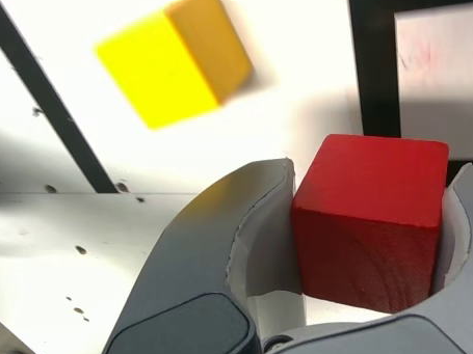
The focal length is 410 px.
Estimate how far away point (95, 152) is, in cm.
25.5
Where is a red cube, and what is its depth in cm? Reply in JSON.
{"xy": [365, 260], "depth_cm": 10.9}
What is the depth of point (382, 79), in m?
0.18
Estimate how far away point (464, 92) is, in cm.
17.5
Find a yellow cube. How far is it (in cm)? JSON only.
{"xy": [180, 60], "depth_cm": 15.1}
